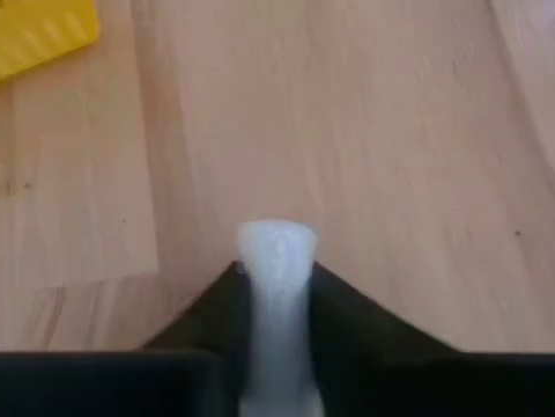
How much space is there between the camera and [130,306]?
116 mm

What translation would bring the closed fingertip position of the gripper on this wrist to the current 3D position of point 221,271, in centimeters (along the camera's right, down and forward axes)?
(-1.9, 0.1, 1.2)

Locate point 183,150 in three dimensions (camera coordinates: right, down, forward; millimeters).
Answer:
(-33, -20, 129)

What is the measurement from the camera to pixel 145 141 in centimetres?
12.9

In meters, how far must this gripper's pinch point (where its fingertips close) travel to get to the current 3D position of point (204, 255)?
0.03

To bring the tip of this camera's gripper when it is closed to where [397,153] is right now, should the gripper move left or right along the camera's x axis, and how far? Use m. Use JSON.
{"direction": "right", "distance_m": 0.041}

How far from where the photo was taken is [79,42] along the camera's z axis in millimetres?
129

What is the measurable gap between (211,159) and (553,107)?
0.415 ft

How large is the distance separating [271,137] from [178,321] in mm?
82

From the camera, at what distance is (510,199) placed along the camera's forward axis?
136 millimetres

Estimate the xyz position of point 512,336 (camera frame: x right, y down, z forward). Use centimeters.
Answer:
(7.5, 4.1, 12.5)

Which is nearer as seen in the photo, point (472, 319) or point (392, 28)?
point (472, 319)

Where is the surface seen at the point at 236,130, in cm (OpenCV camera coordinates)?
(-1.5, -2.8, 13.3)

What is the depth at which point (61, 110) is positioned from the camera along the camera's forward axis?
12.8 cm

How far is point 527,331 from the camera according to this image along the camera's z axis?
0.414 ft

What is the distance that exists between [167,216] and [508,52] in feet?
0.46

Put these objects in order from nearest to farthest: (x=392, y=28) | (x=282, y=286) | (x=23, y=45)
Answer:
(x=282, y=286) < (x=23, y=45) < (x=392, y=28)

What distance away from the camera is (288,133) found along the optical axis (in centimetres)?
13.4

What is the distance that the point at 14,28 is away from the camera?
0.11m

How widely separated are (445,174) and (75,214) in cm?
12.8

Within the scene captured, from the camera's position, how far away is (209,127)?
0.13 meters

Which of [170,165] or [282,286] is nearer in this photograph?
[282,286]

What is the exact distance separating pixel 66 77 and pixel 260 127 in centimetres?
7.4

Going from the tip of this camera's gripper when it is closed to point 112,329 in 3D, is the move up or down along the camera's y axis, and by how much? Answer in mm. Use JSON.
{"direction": "down", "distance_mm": 19}

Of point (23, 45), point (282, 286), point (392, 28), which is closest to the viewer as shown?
point (282, 286)
